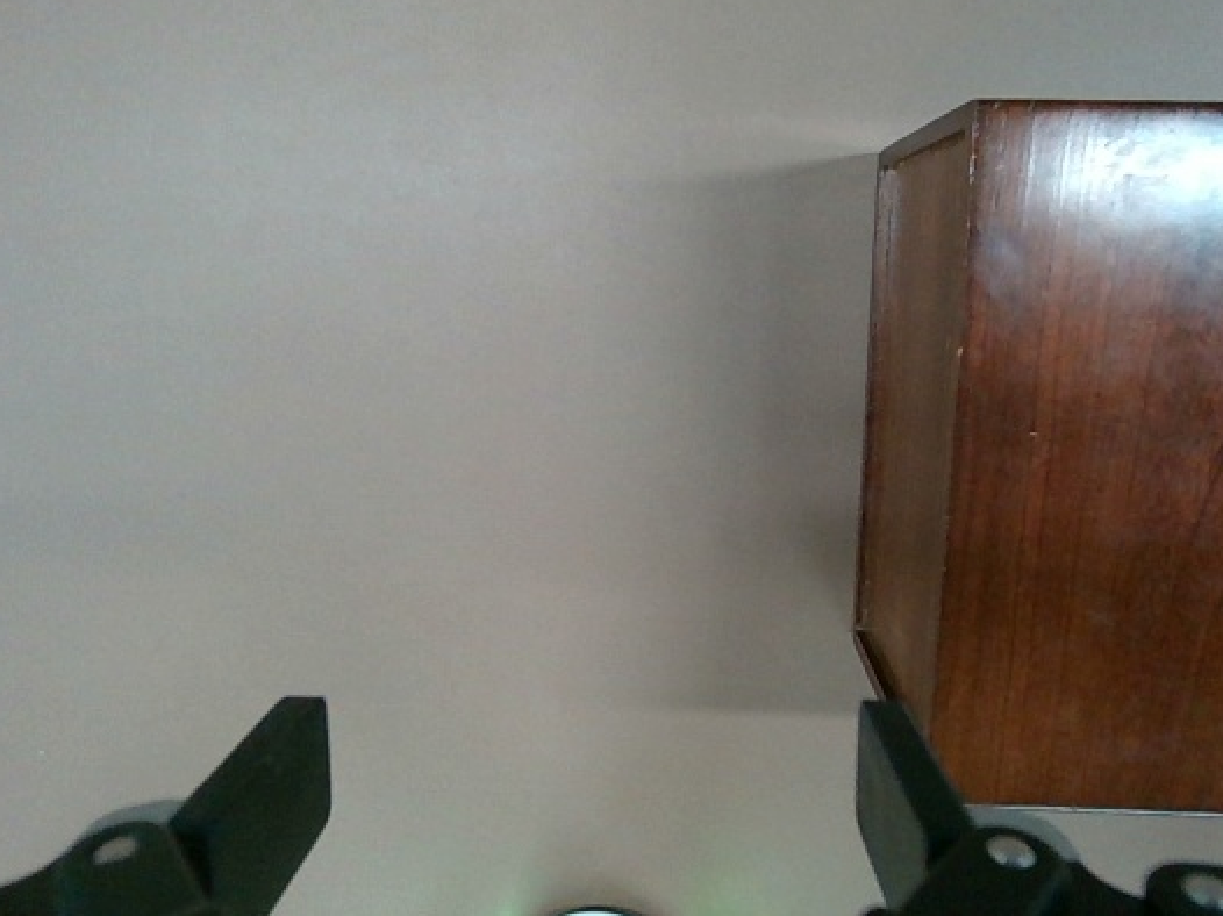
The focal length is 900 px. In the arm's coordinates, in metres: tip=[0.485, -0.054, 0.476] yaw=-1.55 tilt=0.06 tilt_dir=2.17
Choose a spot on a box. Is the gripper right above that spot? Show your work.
Box: at (1154, 459)
Spot straight below the gripper: (670, 412)
Error right in the image ≈ 0.233 m
Error up in the image ≈ 0.002 m
Image right, in the arm's axes = (cos(yaw), sin(yaw)) = (cos(-1.55), sin(-1.55)) = (0.021, -1.000)
Image up, in the arm's axes = (-sin(yaw), cos(yaw)) = (1.000, 0.021)
Move = error right * image right + error up * image up = 0.233 * (0.021, -1.000) + 0.002 * (1.000, 0.021) = (0.007, -0.233) m
Target = tip + move = (0.485, -0.054) + (0.007, -0.233) = (0.492, -0.287) m
Distance to move = sqrt(0.007^2 + (-0.233)^2) = 0.233 m
Lined up (within 0.02 m)? 0.233 >= 0.02, so no
